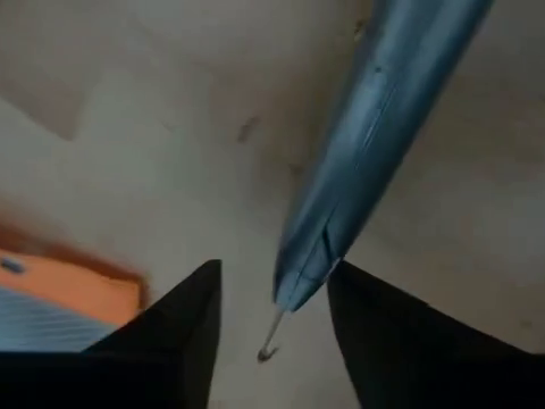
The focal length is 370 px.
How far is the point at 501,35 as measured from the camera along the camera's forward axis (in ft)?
0.324

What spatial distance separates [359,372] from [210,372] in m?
0.034

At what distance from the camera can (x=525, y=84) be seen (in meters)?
0.103

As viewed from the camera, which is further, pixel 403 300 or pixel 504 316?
pixel 504 316

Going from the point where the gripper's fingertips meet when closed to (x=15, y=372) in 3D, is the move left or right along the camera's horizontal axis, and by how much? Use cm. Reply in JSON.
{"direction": "left", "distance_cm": 2.6}

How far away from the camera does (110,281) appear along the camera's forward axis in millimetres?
160

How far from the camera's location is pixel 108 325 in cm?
17.5

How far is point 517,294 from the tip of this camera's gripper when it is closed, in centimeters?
8.9

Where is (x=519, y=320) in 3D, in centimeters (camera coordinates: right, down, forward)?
(8.9, 4.2, 14.0)

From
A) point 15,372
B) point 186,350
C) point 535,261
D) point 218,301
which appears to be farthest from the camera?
point 535,261

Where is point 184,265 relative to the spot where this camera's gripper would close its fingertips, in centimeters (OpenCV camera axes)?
(-3.7, 0.6, 3.9)

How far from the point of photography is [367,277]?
91 millimetres

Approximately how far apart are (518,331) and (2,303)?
232mm

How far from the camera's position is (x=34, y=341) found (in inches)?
7.26

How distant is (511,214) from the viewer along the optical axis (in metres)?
0.121

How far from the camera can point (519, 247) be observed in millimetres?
126

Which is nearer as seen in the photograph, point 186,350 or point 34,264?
point 186,350

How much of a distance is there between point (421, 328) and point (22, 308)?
0.628ft

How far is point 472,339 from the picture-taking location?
0.064 m

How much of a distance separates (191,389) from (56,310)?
0.467ft

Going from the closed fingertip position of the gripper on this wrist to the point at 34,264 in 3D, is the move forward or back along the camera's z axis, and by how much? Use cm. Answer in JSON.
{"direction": "forward", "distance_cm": 5.2}

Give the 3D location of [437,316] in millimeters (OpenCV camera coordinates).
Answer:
(31, 21, 72)

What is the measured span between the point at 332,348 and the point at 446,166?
0.292 ft

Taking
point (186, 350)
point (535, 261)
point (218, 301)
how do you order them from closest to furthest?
point (186, 350), point (218, 301), point (535, 261)

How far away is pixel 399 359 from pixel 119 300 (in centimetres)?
13.4

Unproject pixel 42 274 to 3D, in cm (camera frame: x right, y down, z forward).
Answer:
(-10.9, 3.3, 16.4)
